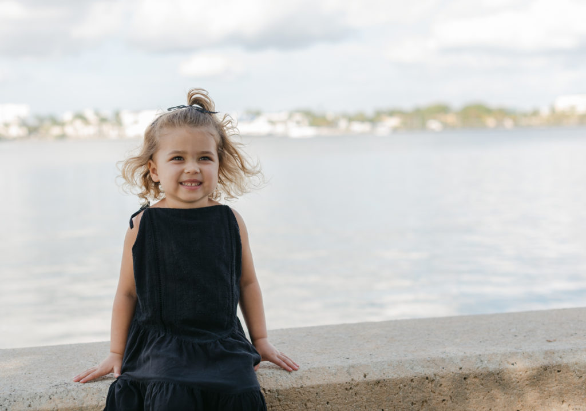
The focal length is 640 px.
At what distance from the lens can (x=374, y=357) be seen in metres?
2.50

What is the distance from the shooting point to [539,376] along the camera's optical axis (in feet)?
7.95

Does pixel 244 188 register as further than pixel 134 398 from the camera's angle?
Yes

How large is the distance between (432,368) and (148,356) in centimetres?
103

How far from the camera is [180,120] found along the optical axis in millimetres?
2391

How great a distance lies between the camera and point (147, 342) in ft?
7.51

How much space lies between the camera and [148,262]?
2.29 metres

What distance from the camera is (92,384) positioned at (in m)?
2.29

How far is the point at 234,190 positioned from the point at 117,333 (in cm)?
75

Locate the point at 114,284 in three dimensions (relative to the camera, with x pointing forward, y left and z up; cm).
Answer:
(894, 247, -110)

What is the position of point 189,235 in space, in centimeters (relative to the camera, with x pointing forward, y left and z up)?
(233, 38, -11)

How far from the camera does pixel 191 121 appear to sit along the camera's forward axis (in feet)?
7.86

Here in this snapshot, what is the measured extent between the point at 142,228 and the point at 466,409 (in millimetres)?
1374

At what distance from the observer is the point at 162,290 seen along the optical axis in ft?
7.48

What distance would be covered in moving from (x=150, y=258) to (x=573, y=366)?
163 cm

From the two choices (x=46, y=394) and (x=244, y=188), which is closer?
(x=46, y=394)

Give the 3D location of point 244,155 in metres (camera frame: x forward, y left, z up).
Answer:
(2.73, 0.21, 0.21)

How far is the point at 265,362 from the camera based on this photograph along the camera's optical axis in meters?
2.51

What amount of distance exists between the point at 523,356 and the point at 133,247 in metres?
1.51

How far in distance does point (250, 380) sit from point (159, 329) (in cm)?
38
